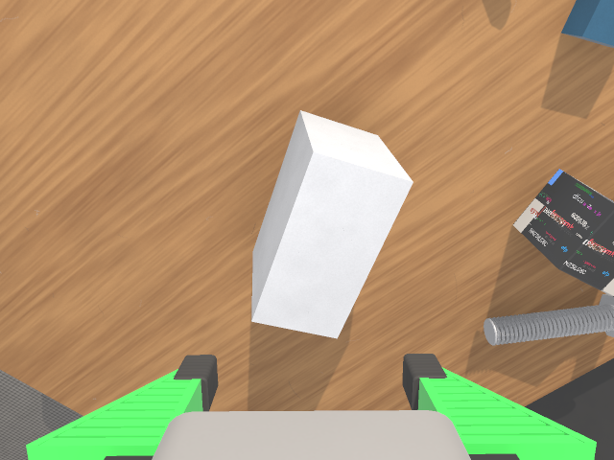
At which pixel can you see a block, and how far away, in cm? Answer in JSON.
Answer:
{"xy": [324, 225], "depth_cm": 20.9}

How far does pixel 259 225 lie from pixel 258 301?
6.9 cm

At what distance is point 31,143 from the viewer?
0.246 m

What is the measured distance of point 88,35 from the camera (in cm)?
22.3

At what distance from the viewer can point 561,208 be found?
269 mm

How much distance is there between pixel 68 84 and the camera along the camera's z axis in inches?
9.17

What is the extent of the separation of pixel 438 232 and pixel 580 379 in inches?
16.83

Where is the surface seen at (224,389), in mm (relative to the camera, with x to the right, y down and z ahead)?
(-65, 125, 352)

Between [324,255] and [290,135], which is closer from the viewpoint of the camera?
[324,255]

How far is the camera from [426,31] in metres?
0.236

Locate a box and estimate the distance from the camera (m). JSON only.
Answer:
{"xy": [573, 230], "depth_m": 0.256}

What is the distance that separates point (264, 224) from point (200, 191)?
43 mm

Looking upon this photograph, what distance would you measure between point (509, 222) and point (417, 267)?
0.068m

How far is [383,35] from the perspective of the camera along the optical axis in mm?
236

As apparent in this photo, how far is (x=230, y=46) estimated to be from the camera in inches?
9.10

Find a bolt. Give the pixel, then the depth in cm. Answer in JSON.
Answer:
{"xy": [552, 323], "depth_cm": 32.0}

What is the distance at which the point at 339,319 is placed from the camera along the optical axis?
23.7 cm

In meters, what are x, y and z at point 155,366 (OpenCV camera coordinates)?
(-0.112, 0.102, 0.333)

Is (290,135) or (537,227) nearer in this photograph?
(290,135)

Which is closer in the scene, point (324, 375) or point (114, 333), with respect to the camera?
point (114, 333)
